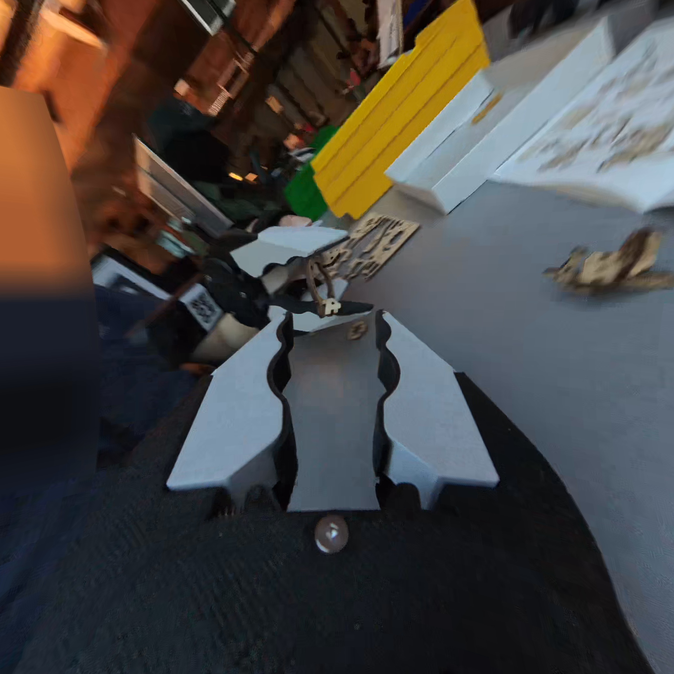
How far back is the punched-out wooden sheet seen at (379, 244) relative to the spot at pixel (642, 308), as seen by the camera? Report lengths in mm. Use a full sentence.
From the viewpoint, the punched-out wooden sheet seen at (379, 244) is farther than the spot at pixel (642, 308) by approximately 237 mm.
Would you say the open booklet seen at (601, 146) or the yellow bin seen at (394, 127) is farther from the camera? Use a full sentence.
Of the open booklet seen at (601, 146) and the yellow bin seen at (394, 127), the camera is farther from the yellow bin.
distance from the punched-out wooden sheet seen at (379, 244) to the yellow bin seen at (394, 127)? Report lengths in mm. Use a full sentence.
Between the punched-out wooden sheet seen at (379, 244) and the yellow bin seen at (394, 127), the distance is 195 mm.
